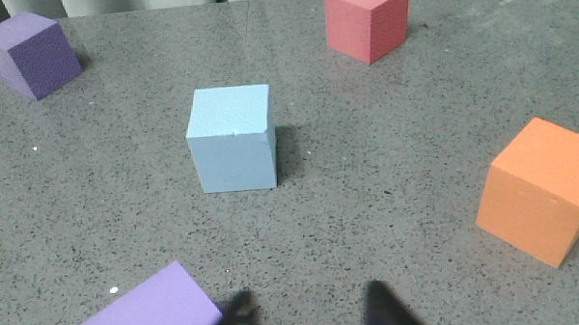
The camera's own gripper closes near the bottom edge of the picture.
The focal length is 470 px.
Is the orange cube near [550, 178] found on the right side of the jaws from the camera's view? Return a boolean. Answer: true
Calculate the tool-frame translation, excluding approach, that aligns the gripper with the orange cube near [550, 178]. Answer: right: 143 mm, down: 23 mm
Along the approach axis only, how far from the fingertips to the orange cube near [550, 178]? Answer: around 176 mm
